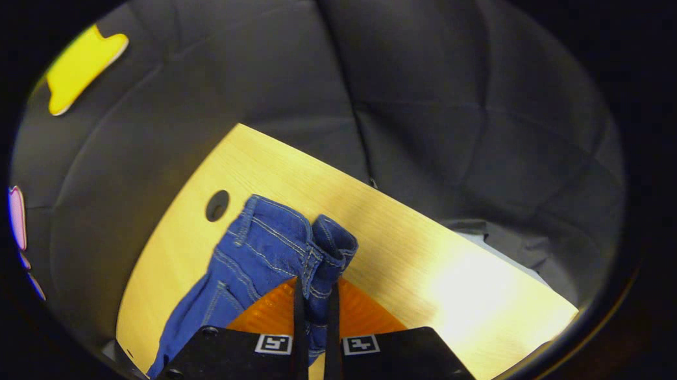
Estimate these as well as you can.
Input: Compare the depth of pixel 443,237 and pixel 306,168. Which is farther?
Output: Pixel 306,168 is further.
Input: Pixel 163,200 closer than 16 centimetres to the lens? Return a boolean.
Output: False
Input: Let me know the depth of pixel 145,196.
Output: Depth: 26.6 centimetres.
Input: Distance of pixel 194,152 relative to pixel 145,196?
Output: Around 14.4 centimetres, point to point.
Input: Tell me how far into the scene pixel 469,128 sits, measured from the camera.
Output: The camera is 32.2 centimetres from pixel 469,128.
